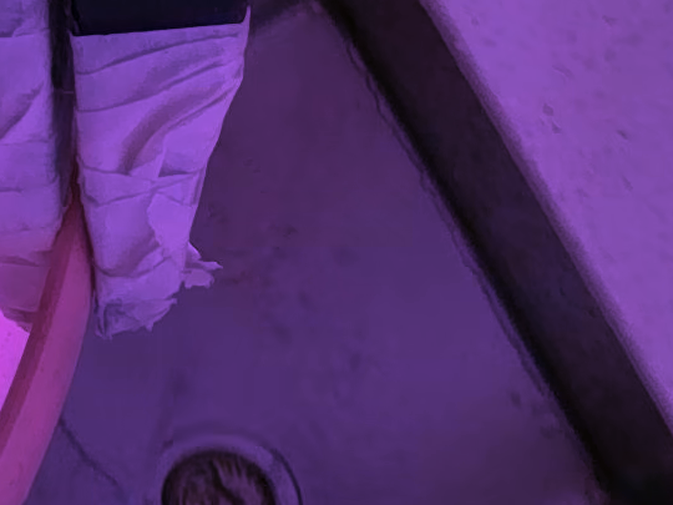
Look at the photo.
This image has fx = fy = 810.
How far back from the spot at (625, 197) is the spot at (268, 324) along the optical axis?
224 millimeters.
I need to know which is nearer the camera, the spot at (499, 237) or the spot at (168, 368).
The spot at (499, 237).
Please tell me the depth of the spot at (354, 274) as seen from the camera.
522 millimeters.
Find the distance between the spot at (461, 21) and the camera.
299 millimeters.
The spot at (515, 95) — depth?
302 millimeters.
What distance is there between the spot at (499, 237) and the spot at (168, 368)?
233 millimeters.
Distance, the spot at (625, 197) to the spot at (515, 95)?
52 millimeters.
